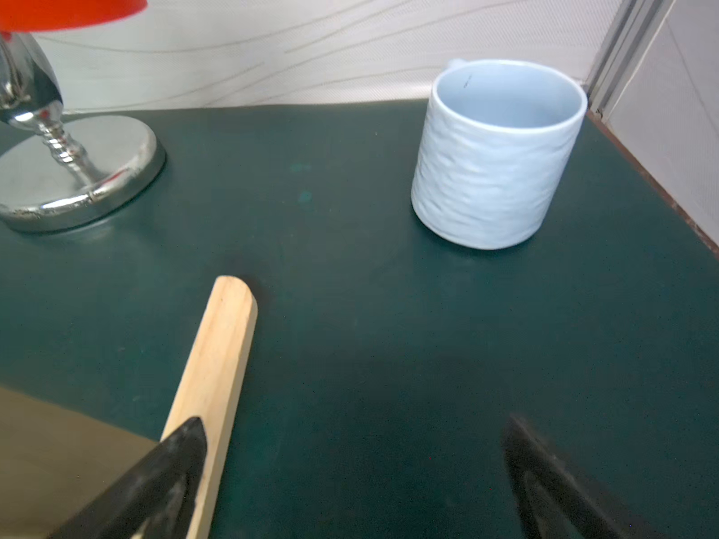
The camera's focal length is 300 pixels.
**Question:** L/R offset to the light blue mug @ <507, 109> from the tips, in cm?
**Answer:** right: 11.7

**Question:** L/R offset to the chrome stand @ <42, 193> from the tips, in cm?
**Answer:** left: 28.4

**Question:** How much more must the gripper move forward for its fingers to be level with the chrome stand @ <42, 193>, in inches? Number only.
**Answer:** 8.1

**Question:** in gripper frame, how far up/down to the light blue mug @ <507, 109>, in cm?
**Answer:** up: 8.2

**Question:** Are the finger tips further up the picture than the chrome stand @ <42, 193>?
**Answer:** no

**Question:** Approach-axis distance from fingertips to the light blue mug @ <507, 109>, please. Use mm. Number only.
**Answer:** 196

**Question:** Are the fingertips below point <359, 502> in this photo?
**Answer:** no

